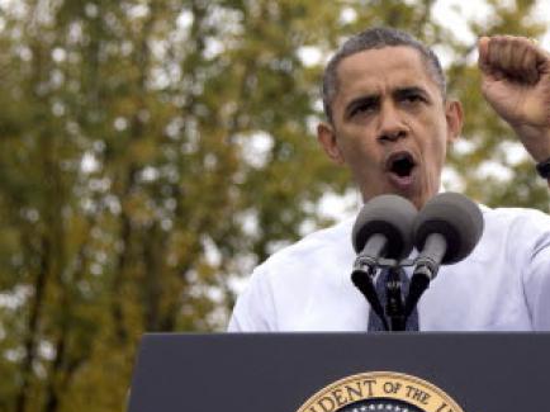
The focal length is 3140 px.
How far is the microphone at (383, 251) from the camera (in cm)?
614.1
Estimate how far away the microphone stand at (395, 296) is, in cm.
602.7
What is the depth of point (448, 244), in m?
6.133
